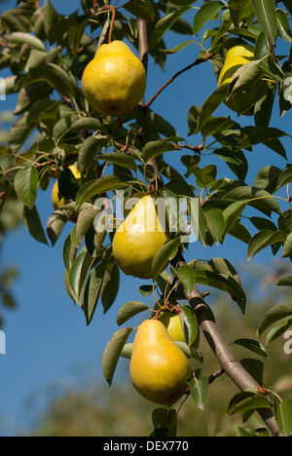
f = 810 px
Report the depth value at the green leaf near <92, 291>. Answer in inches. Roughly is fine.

40 in

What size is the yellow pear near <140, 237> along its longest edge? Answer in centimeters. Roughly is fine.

9 cm

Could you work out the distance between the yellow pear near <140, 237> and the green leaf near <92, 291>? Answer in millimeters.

139 mm

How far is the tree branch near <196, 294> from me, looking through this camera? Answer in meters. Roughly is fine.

0.94 m

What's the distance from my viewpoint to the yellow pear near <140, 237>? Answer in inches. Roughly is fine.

36 in

